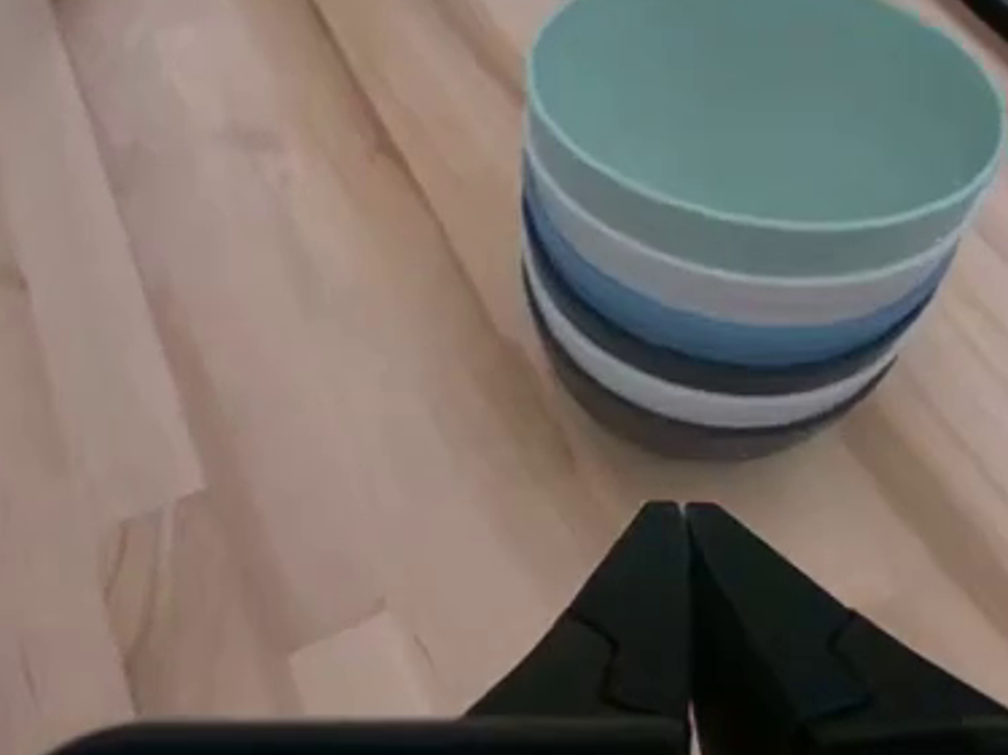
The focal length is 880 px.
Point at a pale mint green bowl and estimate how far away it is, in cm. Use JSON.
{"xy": [770, 122], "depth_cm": 32.6}
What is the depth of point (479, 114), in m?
0.48
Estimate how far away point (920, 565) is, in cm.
35.9
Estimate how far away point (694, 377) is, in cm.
27.8
